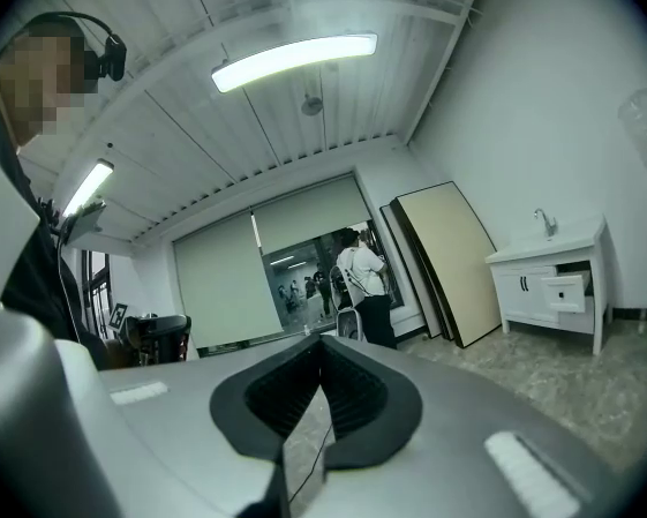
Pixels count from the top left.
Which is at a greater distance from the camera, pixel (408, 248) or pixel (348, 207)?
The farther one is pixel (348, 207).
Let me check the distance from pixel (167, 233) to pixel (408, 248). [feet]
That's roughly 13.6 feet.
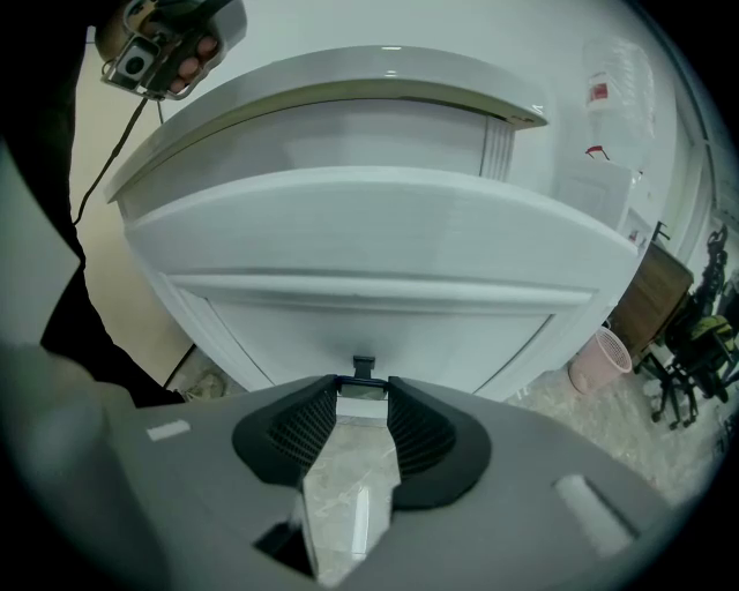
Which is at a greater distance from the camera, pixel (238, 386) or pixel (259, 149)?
The farther one is pixel (238, 386).
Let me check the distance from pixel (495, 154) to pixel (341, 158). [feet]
That's roughly 0.7 feet.
